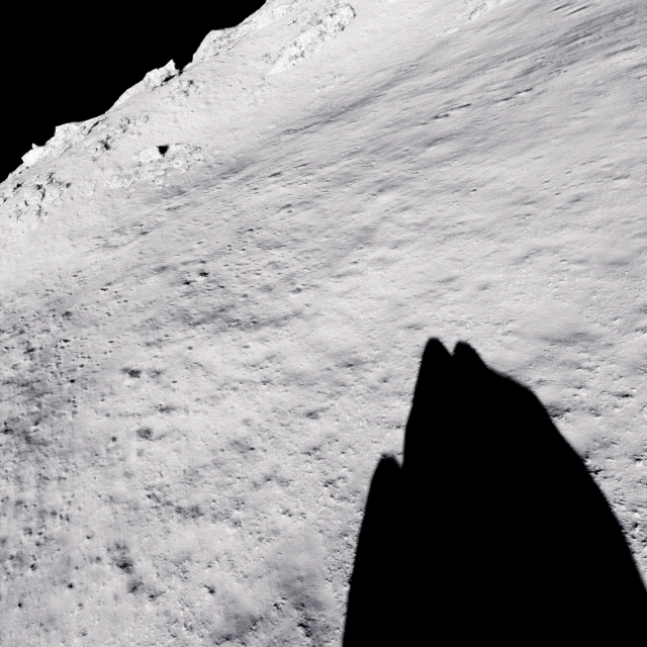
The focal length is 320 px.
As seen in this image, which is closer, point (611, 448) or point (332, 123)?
point (611, 448)

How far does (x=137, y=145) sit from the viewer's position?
1476 inches

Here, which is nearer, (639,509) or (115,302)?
(639,509)

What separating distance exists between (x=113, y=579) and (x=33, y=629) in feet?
7.10

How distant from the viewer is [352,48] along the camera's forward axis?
120 feet

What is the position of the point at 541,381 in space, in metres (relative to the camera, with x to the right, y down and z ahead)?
(5.03, 1.34, 7.47)

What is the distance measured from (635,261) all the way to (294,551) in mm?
10876

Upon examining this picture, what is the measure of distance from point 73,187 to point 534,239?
44091 millimetres

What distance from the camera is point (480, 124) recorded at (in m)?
15.7

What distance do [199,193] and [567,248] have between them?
26164mm

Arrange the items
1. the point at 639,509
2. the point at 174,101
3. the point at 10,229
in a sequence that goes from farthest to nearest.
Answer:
the point at 174,101, the point at 10,229, the point at 639,509

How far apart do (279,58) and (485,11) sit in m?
22.6

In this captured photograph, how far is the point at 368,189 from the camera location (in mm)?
16391

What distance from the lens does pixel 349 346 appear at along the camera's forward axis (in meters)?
10.8

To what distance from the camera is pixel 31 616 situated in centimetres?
835

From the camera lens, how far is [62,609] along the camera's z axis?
8227mm

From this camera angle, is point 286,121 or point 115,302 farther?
point 286,121

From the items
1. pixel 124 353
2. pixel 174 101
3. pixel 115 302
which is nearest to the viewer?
pixel 124 353

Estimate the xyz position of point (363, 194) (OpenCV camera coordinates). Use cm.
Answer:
(201, -649, 1630)

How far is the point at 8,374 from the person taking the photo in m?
17.3

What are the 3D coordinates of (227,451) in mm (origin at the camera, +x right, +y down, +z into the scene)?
(-2893, 3873, 9797)

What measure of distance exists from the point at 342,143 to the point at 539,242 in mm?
16287

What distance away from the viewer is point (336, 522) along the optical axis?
7.37 metres
